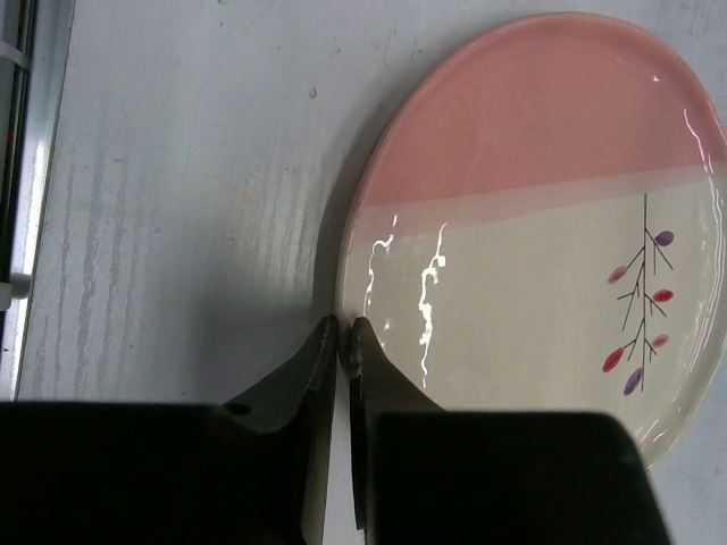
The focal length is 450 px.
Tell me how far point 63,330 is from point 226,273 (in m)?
0.05

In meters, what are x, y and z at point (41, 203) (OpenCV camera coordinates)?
(-0.091, -0.021, 0.124)

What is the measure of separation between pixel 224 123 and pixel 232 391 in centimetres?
8.7

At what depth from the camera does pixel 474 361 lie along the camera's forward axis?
17.8cm

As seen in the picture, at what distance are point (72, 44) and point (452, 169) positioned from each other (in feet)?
0.40

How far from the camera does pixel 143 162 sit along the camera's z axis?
13.1 centimetres

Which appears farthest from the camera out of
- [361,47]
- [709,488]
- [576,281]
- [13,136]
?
[709,488]

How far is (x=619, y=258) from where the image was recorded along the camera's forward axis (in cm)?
20.3

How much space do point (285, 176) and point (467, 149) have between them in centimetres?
6.7

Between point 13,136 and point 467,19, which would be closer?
point 13,136

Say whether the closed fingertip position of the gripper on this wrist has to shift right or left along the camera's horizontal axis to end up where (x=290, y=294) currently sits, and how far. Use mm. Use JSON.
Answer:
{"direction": "left", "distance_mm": 19}

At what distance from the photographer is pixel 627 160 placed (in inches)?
7.69

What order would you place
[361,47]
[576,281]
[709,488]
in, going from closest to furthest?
[361,47]
[576,281]
[709,488]

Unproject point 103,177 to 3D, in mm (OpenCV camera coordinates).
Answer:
(-75, -29, 128)

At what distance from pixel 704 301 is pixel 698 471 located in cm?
9.9

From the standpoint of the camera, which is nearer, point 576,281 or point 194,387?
point 194,387

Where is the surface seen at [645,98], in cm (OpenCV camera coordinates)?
(12.5, -8.0, 19.5)

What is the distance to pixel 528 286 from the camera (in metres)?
0.18

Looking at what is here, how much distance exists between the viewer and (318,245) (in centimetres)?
15.3

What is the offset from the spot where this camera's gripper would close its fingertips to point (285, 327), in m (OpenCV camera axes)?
(-0.021, 0.000, 0.004)

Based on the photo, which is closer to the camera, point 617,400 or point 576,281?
point 576,281

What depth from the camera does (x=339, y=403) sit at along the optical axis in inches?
6.15

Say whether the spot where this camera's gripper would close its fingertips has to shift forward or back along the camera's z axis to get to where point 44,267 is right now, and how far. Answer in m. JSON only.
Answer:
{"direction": "back", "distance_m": 0.024}

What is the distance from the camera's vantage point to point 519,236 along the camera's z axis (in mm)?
178

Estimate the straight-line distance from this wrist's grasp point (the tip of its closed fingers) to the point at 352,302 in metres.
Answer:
0.01

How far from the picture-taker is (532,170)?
176mm

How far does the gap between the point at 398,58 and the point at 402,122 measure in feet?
0.08
